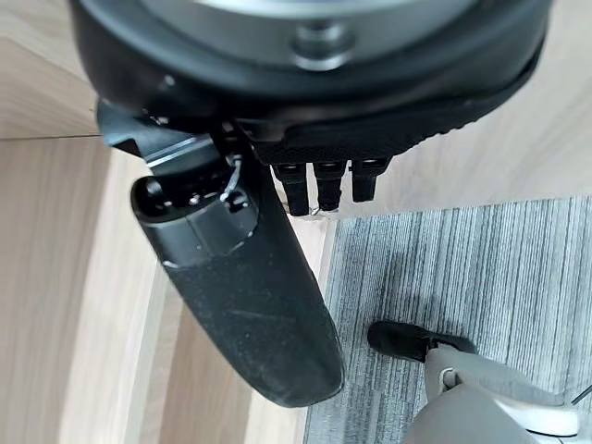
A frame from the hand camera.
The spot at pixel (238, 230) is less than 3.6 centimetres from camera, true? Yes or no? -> No
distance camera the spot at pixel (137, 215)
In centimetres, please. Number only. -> 6.2
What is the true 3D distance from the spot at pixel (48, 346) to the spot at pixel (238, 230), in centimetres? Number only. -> 27.2
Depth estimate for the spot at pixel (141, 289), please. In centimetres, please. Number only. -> 20.2
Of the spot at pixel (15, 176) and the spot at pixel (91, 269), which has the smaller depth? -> spot at pixel (91, 269)
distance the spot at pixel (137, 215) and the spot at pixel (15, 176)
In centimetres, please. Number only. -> 31.3
